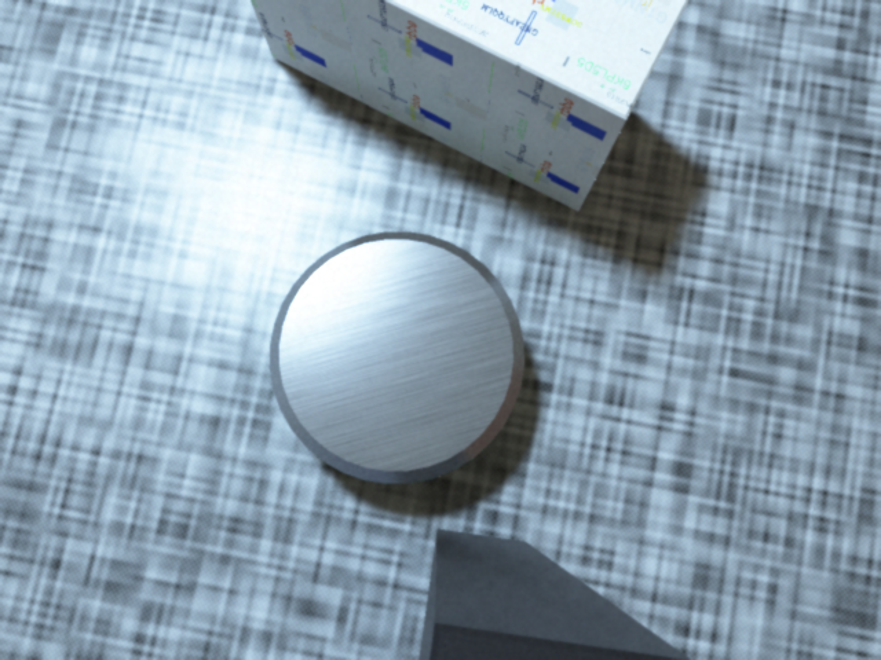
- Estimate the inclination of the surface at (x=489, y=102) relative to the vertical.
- 0 degrees
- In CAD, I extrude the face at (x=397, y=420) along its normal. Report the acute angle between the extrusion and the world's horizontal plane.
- 90 degrees
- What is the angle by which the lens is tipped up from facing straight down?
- 9 degrees
